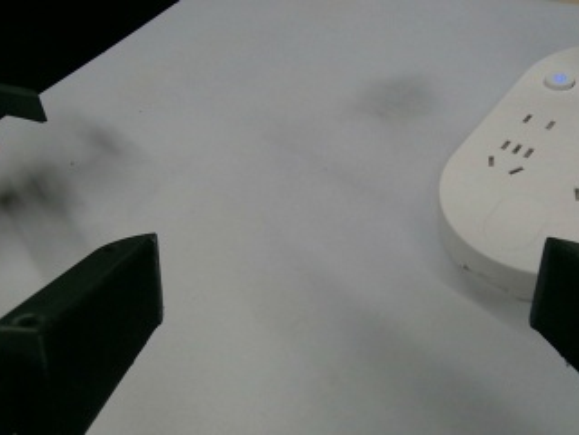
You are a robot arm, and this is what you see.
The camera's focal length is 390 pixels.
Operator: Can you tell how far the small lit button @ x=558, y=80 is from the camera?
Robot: Approximately 22.3 centimetres.
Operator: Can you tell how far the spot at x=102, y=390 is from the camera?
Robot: Approximately 7.2 centimetres.
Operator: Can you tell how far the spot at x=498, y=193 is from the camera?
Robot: Approximately 19.5 centimetres.
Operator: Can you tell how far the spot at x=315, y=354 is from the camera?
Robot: Approximately 20.7 centimetres.
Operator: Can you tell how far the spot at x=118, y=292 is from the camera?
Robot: Approximately 7.6 centimetres.
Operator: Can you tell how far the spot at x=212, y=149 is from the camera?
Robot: Approximately 33.5 centimetres.
